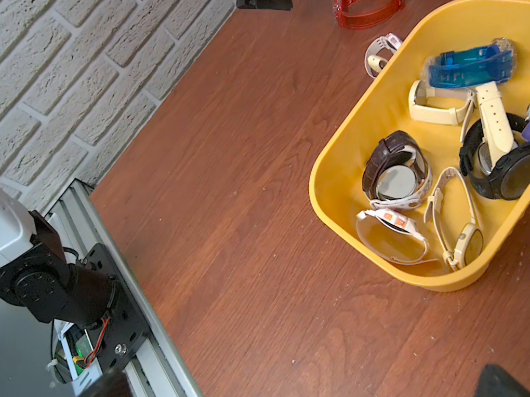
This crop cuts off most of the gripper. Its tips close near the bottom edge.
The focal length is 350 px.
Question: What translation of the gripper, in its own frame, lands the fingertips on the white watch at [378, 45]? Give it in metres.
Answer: It's 0.083 metres right, 0.045 metres up and 0.402 metres forward.

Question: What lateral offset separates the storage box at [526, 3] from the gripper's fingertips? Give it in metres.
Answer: It's 0.182 metres right.

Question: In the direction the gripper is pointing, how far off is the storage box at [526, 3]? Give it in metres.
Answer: It's 0.269 metres.

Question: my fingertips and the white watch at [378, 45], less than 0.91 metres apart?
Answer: Yes.

